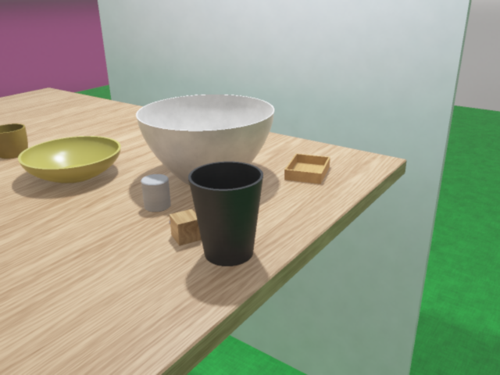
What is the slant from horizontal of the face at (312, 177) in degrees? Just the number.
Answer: 90
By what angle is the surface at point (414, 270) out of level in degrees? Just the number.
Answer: 90
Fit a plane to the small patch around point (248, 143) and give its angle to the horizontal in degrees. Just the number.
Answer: 72
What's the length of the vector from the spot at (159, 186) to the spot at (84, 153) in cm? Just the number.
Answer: 28
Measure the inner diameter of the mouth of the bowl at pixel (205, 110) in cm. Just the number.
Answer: 22
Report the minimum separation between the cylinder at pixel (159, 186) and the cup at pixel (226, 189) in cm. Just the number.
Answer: 12
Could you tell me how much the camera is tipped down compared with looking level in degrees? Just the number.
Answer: 24
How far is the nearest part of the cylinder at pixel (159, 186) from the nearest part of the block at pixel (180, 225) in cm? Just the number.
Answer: 7
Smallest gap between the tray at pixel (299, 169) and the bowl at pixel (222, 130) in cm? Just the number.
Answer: 5
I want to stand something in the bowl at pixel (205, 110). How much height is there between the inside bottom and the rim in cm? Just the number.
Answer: 11
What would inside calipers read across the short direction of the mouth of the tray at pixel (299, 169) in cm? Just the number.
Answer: 6
